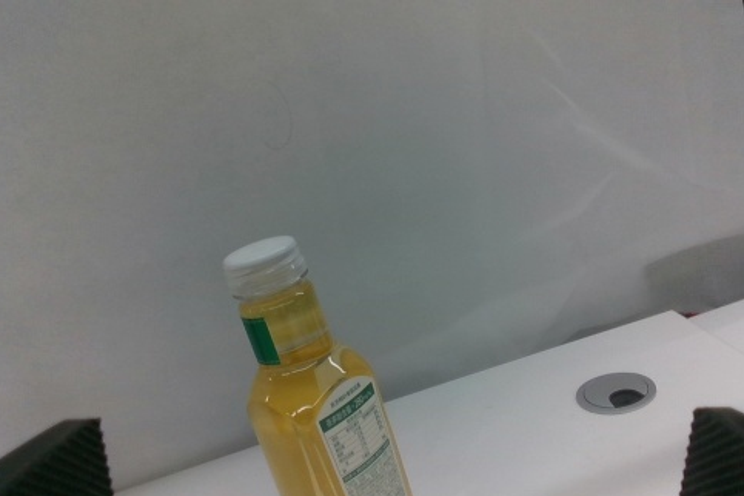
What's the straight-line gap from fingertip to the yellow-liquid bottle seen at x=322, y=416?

0.230 meters.

